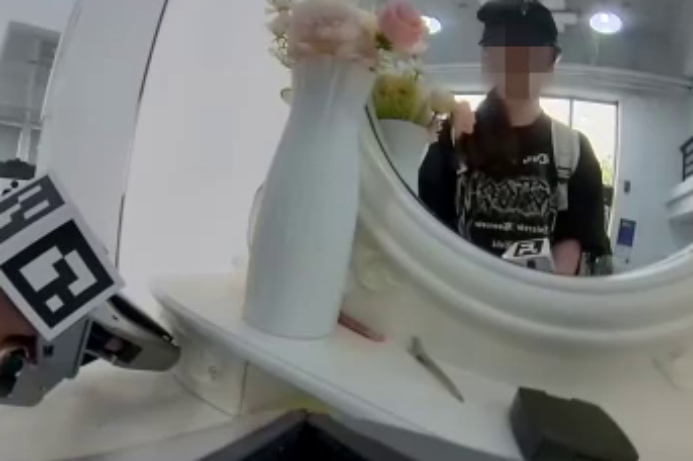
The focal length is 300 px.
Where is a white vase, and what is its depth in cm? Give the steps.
Pixel: (300, 253)
Opposite edges: (262, 190), (356, 206)
Size in pixels = sqrt((356 - 262)**2 + (206 - 190)**2) = 95 px
Real size ~ 7.9 cm
Depth = focal length * real size / size in pixels = 300 * 7.9 / 95 = 24.9 cm
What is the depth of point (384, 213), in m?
0.271
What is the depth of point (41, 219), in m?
0.139
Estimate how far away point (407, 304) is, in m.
0.272
